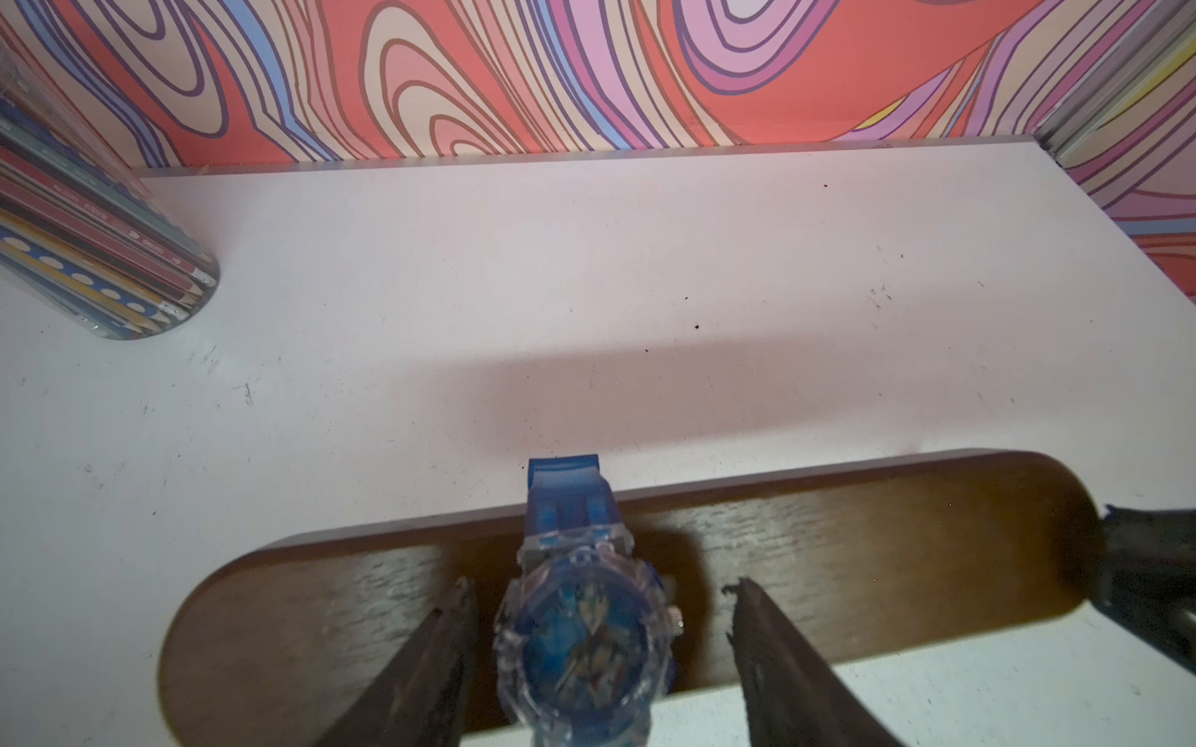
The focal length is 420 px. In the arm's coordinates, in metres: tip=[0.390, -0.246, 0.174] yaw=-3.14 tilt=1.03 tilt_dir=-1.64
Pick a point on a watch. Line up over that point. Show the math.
Watch: pixel (587, 626)
Spot straight below the gripper: (600, 602)
Offset right in the image ≈ -0.004 m
Offset up in the image ≈ -0.005 m
Image right, in the arm's axes = (cos(yaw), sin(yaw)) = (cos(-3.14), sin(-3.14)) = (-1.000, -0.002)
Image up, in the arm's axes = (-sin(yaw), cos(yaw)) = (0.002, -1.000)
Move = offset right × image right + offset up × image up = -0.004 × (-1.000, -0.002) + (-0.005) × (0.002, -1.000) = (0.004, 0.005) m
Goal = tip + move = (0.390, -0.246) + (0.004, 0.005) = (0.394, -0.241) m
Distance to move = √(0.004² + 0.005²) = 0.006 m
Lined up before moving (within 0.02 m)? 0.006 < 0.02, so yes
